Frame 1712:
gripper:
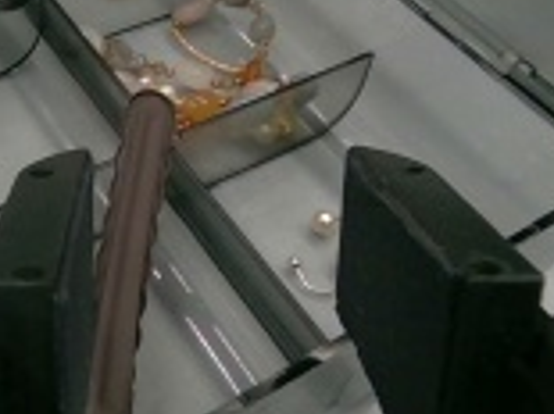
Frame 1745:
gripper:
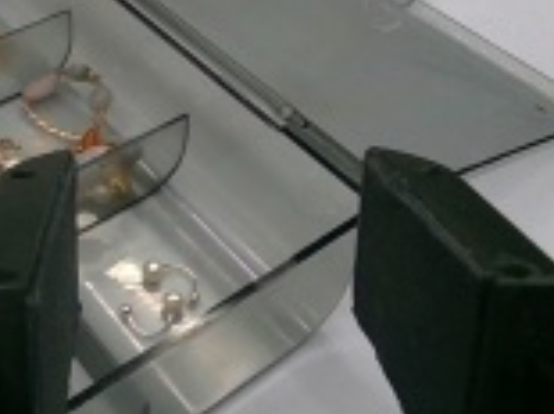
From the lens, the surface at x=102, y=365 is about 18.3 centimeters away.
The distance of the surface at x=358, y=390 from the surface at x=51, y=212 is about 12.6 centimeters.
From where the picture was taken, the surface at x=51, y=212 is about 8.2 centimeters away.
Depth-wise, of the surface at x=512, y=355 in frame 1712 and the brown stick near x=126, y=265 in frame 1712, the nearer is the surface at x=512, y=355 in frame 1712.
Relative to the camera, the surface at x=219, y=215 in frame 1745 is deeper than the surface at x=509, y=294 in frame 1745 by 14.4 centimeters.
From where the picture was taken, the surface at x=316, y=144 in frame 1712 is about 20.4 centimeters away.
